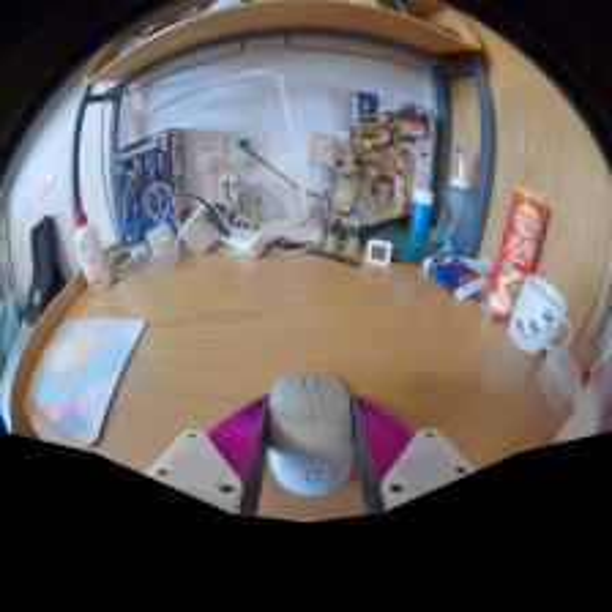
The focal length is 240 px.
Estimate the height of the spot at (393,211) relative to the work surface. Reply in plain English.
It's 7 cm up.

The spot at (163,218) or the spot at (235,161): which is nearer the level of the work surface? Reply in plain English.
The spot at (163,218) is lower.

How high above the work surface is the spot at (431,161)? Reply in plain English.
Its height is 21 cm.

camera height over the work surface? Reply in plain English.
It's 19 cm up.

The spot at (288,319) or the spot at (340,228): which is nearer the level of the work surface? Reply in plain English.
The spot at (288,319) is lower.

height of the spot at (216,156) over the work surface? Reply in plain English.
Its height is 21 cm.

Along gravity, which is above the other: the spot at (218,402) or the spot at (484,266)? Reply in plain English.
It's the spot at (484,266).

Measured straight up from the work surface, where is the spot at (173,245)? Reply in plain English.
Its height is 3 cm.

